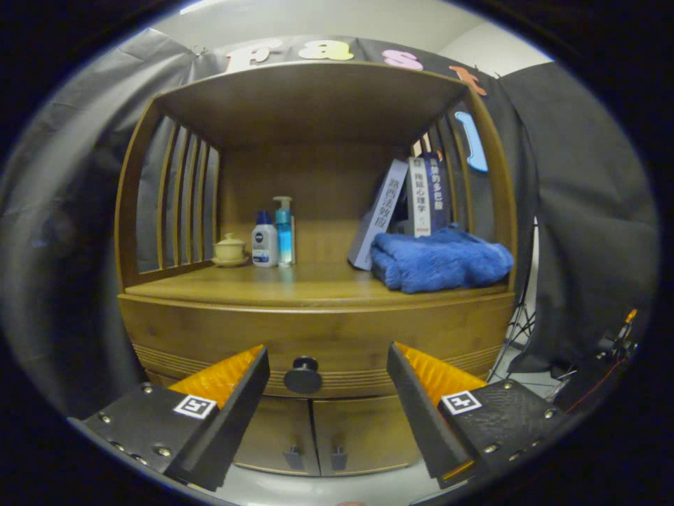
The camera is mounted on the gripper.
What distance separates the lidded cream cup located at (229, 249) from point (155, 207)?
I'd say 0.357 metres.
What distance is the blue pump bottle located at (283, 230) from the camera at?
It's roughly 0.503 metres from the lens.
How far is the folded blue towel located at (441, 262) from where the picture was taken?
Somewhere near 0.243 metres.
